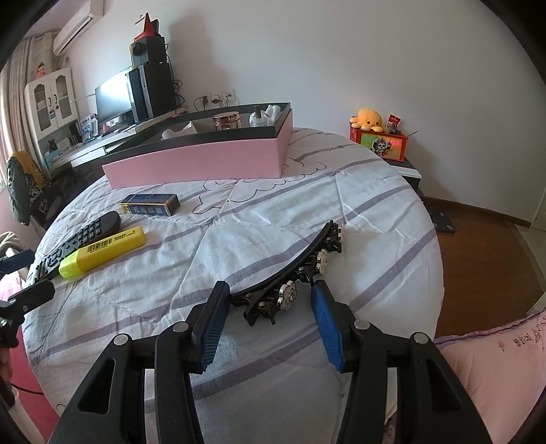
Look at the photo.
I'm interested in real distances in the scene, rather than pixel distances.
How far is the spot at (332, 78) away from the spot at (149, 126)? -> around 108.1 cm
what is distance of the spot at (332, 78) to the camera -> around 94.9 cm
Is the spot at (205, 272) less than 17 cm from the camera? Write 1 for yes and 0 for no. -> 1
